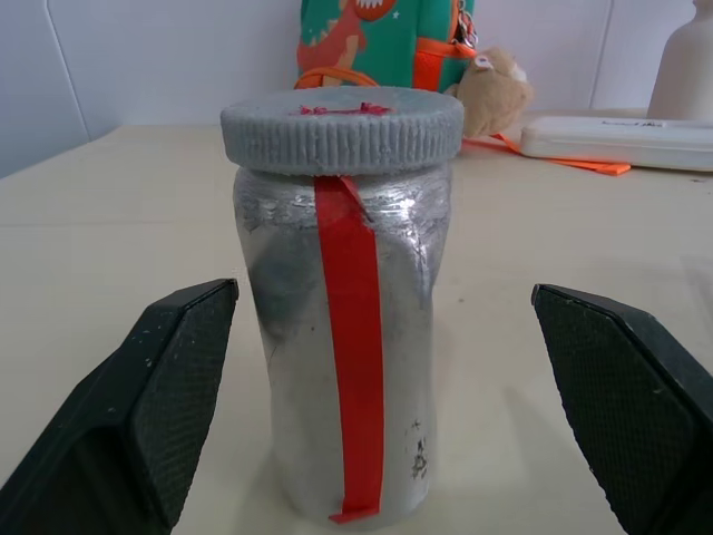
Compare the depth of the spot at pixel (x=322, y=164) and the spot at pixel (x=400, y=467); which is closer to the camera? Reply in plain English.
Answer:
In the depth comparison of the spot at pixel (x=322, y=164) and the spot at pixel (x=400, y=467), the closer one is the spot at pixel (x=322, y=164).
The spot at pixel (x=421, y=39) — depth (millimetres)? Reply in plain English.
Answer:
The image puts the spot at pixel (x=421, y=39) at a depth of 436mm.
Okay, the spot at pixel (x=452, y=466) versus the spot at pixel (x=393, y=428): which one's closer to the camera? Reply in plain English.
Answer:
Comparing the spot at pixel (x=452, y=466) and the spot at pixel (x=393, y=428), the smaller distance from the camera belongs to the spot at pixel (x=393, y=428).
What's the 3D distance the spot at pixel (x=400, y=467) to the spot at pixel (x=393, y=428) (millimetres)? Reply in plain English.
Answer:
The actual distance between the spot at pixel (x=400, y=467) and the spot at pixel (x=393, y=428) is close to 13mm.
Looking at this photo, what's the depth of the spot at pixel (x=564, y=139) (millimetres)? Reply in plain English.
Answer:
From the viewpoint of this photo, the spot at pixel (x=564, y=139) is 410mm away.
